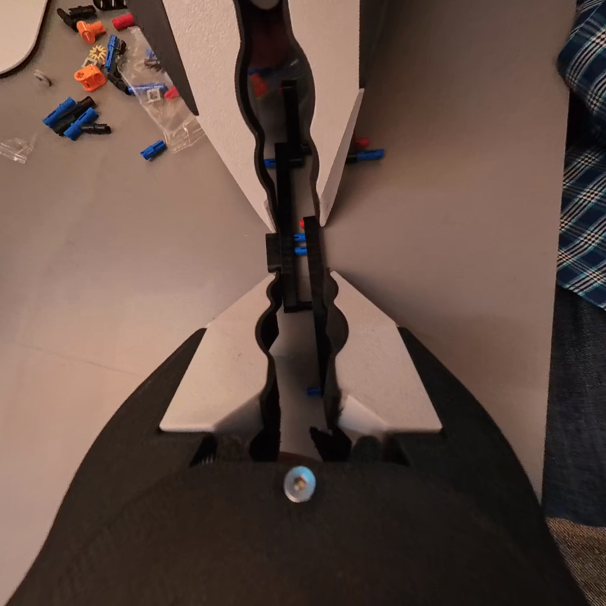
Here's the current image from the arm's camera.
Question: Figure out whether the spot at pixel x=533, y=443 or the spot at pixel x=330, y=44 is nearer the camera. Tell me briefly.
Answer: The spot at pixel x=330, y=44.

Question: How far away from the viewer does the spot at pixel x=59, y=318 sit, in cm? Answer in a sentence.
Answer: I'd say 15.6 cm.

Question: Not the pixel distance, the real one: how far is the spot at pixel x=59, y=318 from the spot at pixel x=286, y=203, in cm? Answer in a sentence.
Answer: It comes to 15.3 cm.

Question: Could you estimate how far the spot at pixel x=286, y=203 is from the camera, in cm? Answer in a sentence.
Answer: The spot at pixel x=286, y=203 sits about 15.6 cm away.

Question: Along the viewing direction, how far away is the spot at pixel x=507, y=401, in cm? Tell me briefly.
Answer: Looks like 14.4 cm.

